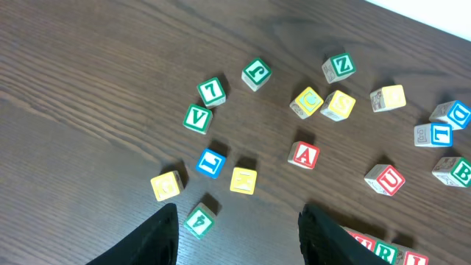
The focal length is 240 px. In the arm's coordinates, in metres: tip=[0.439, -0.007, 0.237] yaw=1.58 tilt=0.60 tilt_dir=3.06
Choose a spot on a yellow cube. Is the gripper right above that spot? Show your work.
Yellow cube: at (244, 176)
Going straight down, the gripper lands at: (225, 180)
Offset right in the picture: about 0.024 m
Offset up in the picture: about 0.008 m
Picture right, in the arm's axes = (cos(yaw), sin(yaw)) = (cos(1.58), sin(1.58)) = (-0.009, 1.000)
Picture up, in the arm's axes = (-sin(yaw), cos(yaw)) = (-1.000, -0.009)
Move = offset right * picture right + offset up * picture up = 0.024 * (-0.009, 1.000) + 0.008 * (-1.000, -0.009) = (-0.008, 0.024) m
New position = tip + move = (0.439, -0.007) + (-0.008, 0.024) = (0.431, 0.017) m
Length of the move = sqrt((-0.008)^2 + 0.024^2) = 0.025 m
Lined up (within 0.02 m)? 0.025 >= 0.02, so no
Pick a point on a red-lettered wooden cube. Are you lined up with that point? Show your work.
Red-lettered wooden cube: at (385, 179)
Going straight down, the gripper lands at: (225, 180)
Offset right in the picture: about 0.210 m
Offset up in the picture: about 0.004 m
Picture right, in the arm's axes = (cos(yaw), sin(yaw)) = (cos(1.58), sin(1.58)) = (-0.009, 1.000)
Picture up, in the arm's axes = (-sin(yaw), cos(yaw)) = (-1.000, -0.009)
Move = offset right * picture right + offset up * picture up = 0.210 * (-0.009, 1.000) + 0.004 * (-1.000, -0.009) = (-0.006, 0.210) m
New position = tip + move = (0.439, -0.007) + (-0.006, 0.210) = (0.433, 0.203) m
Length of the move = sqrt((-0.006)^2 + 0.210^2) = 0.210 m
Lined up (within 0.02 m)? 0.210 >= 0.02, so no
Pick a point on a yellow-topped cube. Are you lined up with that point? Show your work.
Yellow-topped cube: at (339, 104)
Going straight down, the gripper lands at: (225, 180)
Offset right in the picture: about 0.151 m
Offset up in the picture: about 0.105 m
Picture right, in the arm's axes = (cos(yaw), sin(yaw)) = (cos(1.58), sin(1.58)) = (-0.009, 1.000)
Picture up, in the arm's axes = (-sin(yaw), cos(yaw)) = (-1.000, -0.009)
Move = offset right * picture right + offset up * picture up = 0.151 * (-0.009, 1.000) + 0.105 * (-1.000, -0.009) = (-0.106, 0.150) m
New position = tip + move = (0.439, -0.007) + (-0.106, 0.150) = (0.333, 0.143) m
Length of the move = sqrt((-0.106)^2 + 0.150^2) = 0.184 m
Lined up (within 0.02 m)? 0.184 >= 0.02, so no
